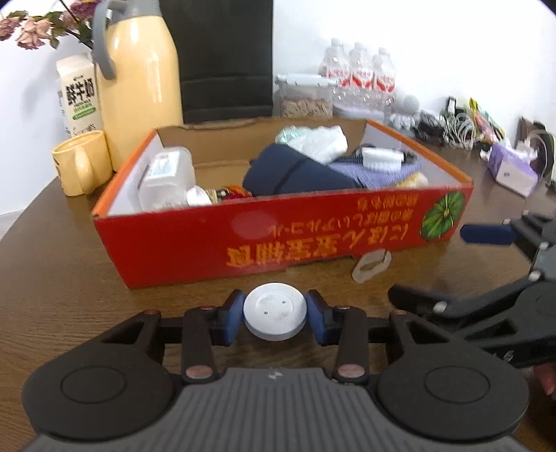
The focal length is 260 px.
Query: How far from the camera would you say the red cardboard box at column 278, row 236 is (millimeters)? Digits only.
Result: 180
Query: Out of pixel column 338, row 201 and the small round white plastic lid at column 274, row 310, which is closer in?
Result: small round white plastic lid at column 274, row 310
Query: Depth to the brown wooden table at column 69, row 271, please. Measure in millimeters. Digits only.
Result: 194
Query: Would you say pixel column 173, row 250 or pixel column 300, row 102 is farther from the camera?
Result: pixel column 300, row 102
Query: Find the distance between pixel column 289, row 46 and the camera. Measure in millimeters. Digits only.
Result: 493
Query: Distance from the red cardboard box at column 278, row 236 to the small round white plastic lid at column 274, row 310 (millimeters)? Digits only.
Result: 55
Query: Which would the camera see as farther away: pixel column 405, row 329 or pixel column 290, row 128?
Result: pixel column 290, row 128
